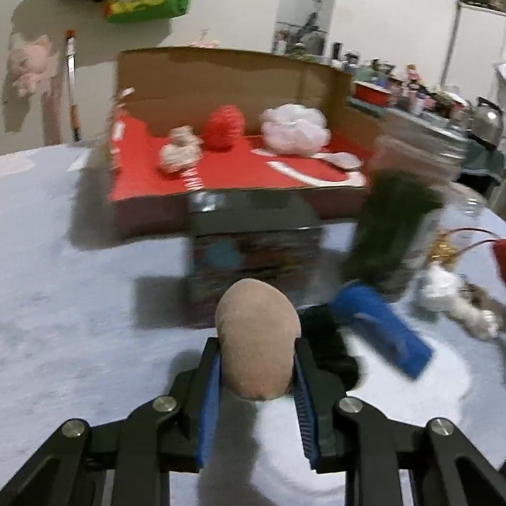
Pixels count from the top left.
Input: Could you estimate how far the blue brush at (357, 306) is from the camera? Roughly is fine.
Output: 18 cm.
